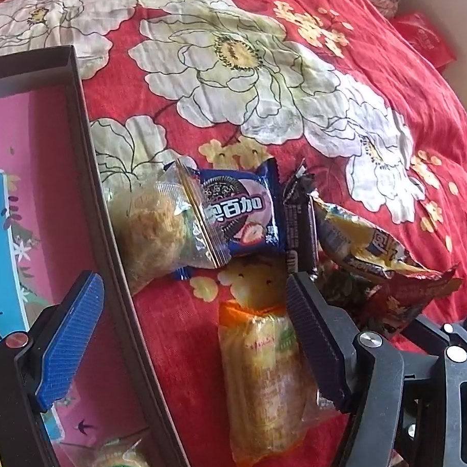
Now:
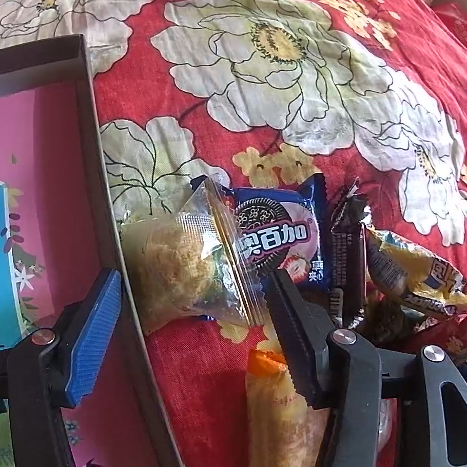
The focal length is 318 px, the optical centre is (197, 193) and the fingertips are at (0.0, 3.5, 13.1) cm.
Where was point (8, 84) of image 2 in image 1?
[5, 87]
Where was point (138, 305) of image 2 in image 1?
[123, 265]
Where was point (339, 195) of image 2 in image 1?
[292, 177]
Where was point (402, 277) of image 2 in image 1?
[346, 243]
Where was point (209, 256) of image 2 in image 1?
[180, 214]
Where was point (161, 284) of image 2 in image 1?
[142, 240]
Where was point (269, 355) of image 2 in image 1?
[237, 307]
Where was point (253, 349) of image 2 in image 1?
[222, 303]
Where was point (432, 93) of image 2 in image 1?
[379, 93]
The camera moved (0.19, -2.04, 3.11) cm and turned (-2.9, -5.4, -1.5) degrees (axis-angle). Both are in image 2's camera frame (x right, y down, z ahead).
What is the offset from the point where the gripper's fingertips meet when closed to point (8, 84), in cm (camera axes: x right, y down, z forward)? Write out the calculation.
Same point in image 1: (5, 87)
Lens distortion: too large to triangulate
Depth ≈ 16.3 cm
Right of the camera ≈ -11.6 cm
Down from the camera ≈ -6.7 cm
From the fingertips = (right, down, depth) − fingertips = (-11.6, -6.7, 16.3) − (0.0, 3.5, 13.1) = (-11.6, -10.2, 3.2) cm
Between the fingers? no
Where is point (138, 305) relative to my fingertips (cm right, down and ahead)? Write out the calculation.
Same point in image 1: (123, 265)
Lens distortion: small
With the camera's turn undone = (123, 265) rotated by (2.9, 5.4, 1.5) degrees = (153, 246)
Shift in y = 246 − 305 = -59 px
Pixels from centre = 246 − 193 = 53 px
Depth = (focal length × move down − pixels from centre × move ahead) / shift = (318 × (-2.04) − 53 × 3.11) / (-59) = (-648.72 − 164.83) / (-59) = -813.55 / (-59) = 13.8 cm
Right of the camera ≈ -2.7 cm
Down from the camera ≈ 5.2 cm
From the fingertips = (right, down, depth) − fingertips = (-2.7, 5.2, 13.8) − (0.0, 3.5, 13.1) = (-2.7, 1.7, 0.7) cm
Between the fingers? no
